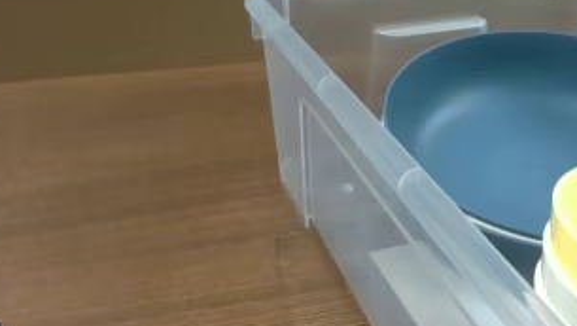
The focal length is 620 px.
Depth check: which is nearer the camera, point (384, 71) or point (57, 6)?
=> Point (384, 71)
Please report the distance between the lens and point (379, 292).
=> 28.2 cm
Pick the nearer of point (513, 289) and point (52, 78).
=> Point (513, 289)
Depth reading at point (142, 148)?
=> 48.1 cm
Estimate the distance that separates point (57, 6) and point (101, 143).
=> 16.0 cm
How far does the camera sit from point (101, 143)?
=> 49.0 cm
